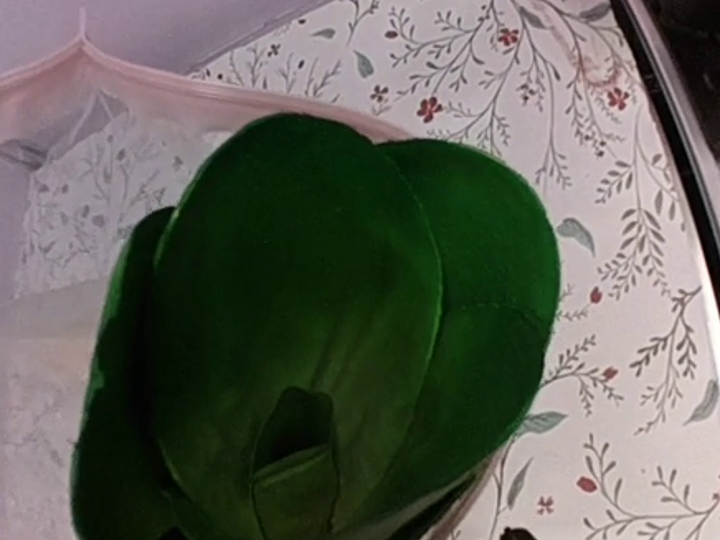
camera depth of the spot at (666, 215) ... 11.1 inches.
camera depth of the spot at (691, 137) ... 11.1 inches.
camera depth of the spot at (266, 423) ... 4.1 inches.
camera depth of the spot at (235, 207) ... 4.1 inches.
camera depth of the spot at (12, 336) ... 23.6 inches.
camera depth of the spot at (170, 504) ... 3.8 inches.
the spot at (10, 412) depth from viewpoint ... 22.4 inches.
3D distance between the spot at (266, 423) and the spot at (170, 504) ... 1.0 inches.
